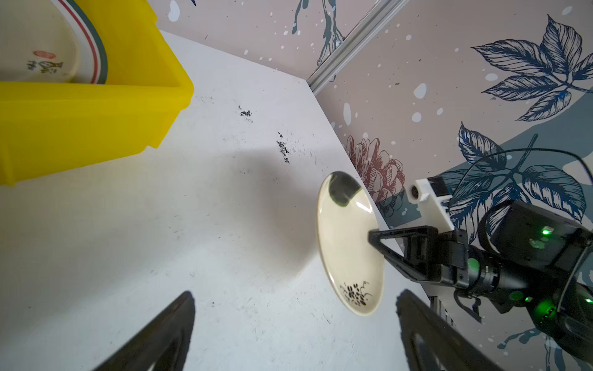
**Project the fingertip-to-yellow plastic bin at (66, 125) vector onto the approach axis: how long is it? Answer in millimeters. Leave out the unit.**
68

**tool tip to the small cream plate at (353, 262), distance please
Answer in millimeters. Leave out the unit.**
189

**Please give the horizontal and the vertical move that line up the jaws with the yellow plastic bin. Answer in millimeters.**
left: 138 / up: 59

